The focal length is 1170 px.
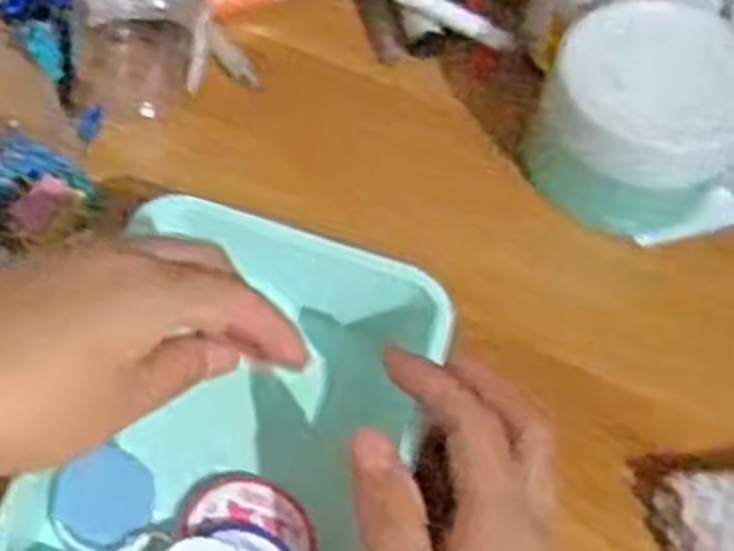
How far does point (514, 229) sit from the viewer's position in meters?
0.574

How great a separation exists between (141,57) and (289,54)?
0.075 m

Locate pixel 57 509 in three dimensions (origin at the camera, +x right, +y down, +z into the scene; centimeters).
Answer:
(-11.3, 8.7, 42.4)

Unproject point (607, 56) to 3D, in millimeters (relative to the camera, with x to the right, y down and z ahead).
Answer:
(94, -91, 523)

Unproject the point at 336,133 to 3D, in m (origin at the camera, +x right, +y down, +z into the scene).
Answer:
(-0.016, -0.069, 0.580)

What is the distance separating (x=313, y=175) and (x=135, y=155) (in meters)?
0.086

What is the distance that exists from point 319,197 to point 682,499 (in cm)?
20.4

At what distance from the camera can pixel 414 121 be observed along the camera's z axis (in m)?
0.581

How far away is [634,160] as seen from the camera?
508 millimetres

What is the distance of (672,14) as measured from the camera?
1.737 ft

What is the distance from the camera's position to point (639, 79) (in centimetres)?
52.0

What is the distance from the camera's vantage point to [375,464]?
0.414m

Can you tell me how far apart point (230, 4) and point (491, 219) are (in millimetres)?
159

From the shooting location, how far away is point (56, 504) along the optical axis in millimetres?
425

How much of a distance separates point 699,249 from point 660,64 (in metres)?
0.090

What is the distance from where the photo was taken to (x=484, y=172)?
578mm

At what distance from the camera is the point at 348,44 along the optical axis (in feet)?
1.912
